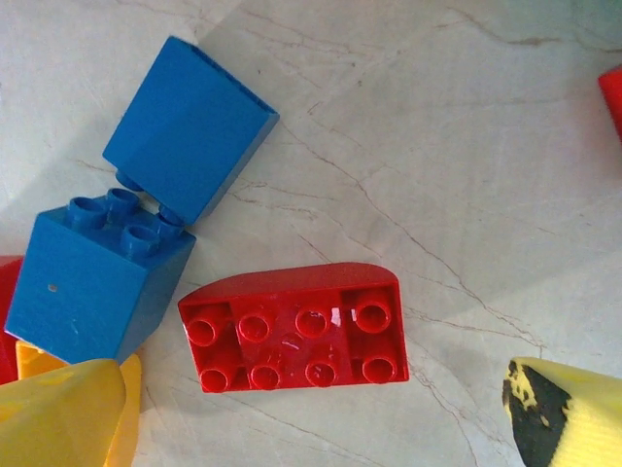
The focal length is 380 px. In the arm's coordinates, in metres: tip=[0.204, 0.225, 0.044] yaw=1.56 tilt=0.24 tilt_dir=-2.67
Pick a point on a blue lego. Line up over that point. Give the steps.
Blue lego: pixel (192, 125)
Where the gripper would land: (317, 349)
Offset right in the picture ≈ -0.033 m
Offset up in the picture ≈ 0.061 m
Picture right, in the arm's axes = (cos(yaw), sin(yaw)) = (cos(1.56), sin(1.56)) = (0.011, 1.000)
Picture up, in the arm's axes = (-sin(yaw), cos(yaw)) = (-1.000, 0.011)
Move = offset right × picture right + offset up × picture up = -0.033 × (0.011, 1.000) + 0.061 × (-1.000, 0.011) = (-0.061, -0.032) m
Target = tip + move = (0.204, 0.225) + (-0.061, -0.032) = (0.143, 0.193) m
Length of the move = √((-0.061)² + (-0.032)²) = 0.069 m
Lined up already (within 0.02 m)? 0.069 ≥ 0.02, so no
